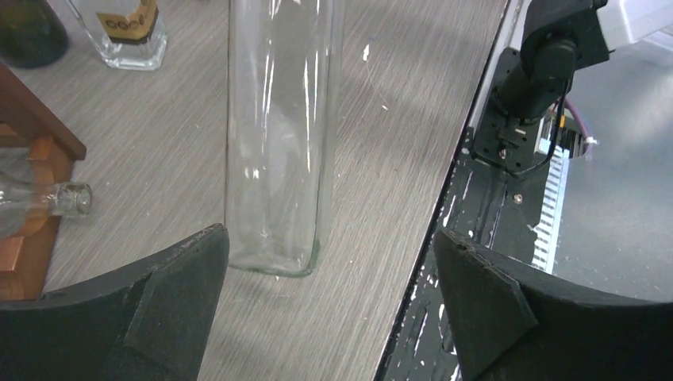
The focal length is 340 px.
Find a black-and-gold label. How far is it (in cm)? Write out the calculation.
Position in the image: (129, 29)
Endpoints: (105, 32), (157, 17)
Size in pixels = sqrt((157 - 105)**2 + (32 - 17)**2) = 54 px
Real size ~ 5.7 cm
Distance = focal length * real size / size in pixels = 340 * 5.7 / 54 = 35.9 cm
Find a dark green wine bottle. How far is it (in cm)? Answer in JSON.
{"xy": [33, 37], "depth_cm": 35.0}
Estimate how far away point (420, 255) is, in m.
0.35
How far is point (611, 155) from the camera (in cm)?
42.6
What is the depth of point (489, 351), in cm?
9.6
